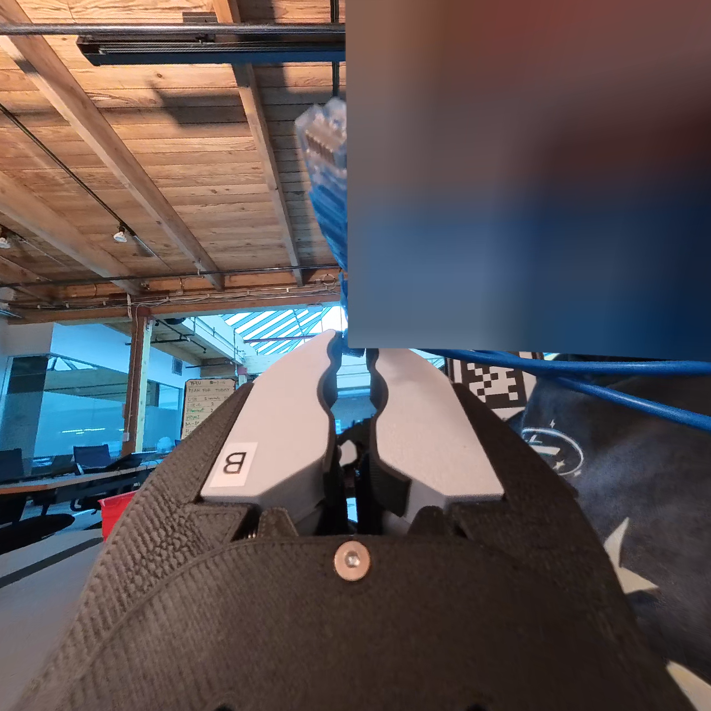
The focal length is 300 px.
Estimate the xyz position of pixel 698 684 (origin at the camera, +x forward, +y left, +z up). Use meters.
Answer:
(0.105, -0.121, -0.116)

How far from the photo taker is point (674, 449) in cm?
15.5

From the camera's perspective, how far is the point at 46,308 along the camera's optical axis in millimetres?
4448

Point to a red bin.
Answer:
[114, 512]

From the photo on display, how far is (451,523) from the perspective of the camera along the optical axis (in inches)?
2.39

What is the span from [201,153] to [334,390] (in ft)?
11.505

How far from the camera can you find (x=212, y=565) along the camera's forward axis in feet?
0.160

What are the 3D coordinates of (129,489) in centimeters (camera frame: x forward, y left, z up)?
(292.5, 222.1, -131.3)

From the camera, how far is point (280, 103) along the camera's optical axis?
2.377 metres

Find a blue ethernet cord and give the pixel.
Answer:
[578,368]

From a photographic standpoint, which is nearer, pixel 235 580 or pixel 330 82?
pixel 235 580

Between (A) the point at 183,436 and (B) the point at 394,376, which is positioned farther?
(A) the point at 183,436

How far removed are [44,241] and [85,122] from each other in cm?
235.0

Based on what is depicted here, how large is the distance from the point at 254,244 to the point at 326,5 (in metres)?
2.617

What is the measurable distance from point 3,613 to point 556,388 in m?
0.662

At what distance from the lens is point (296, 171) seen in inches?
118.89

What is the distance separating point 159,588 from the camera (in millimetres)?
47

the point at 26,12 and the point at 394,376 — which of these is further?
the point at 26,12

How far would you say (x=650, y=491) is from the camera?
0.153 m
